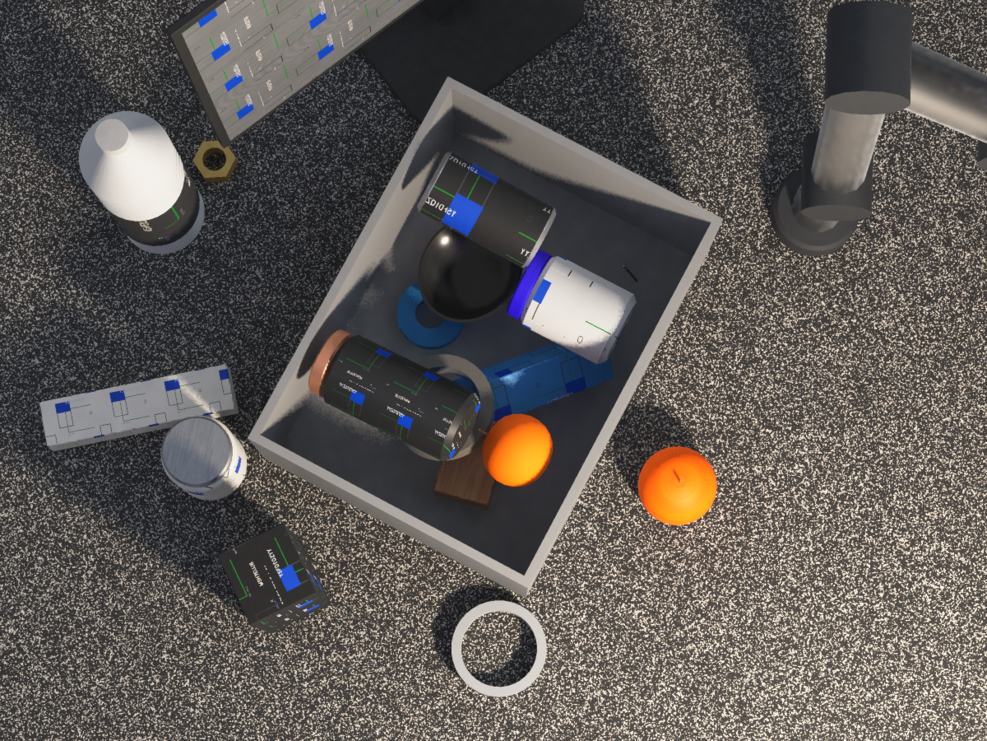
depth at the point at [662, 332]: 2.1 metres.
depth at the nut at pixel [218, 174]: 2.3 metres.
depth at the point at [662, 384]: 2.3 metres.
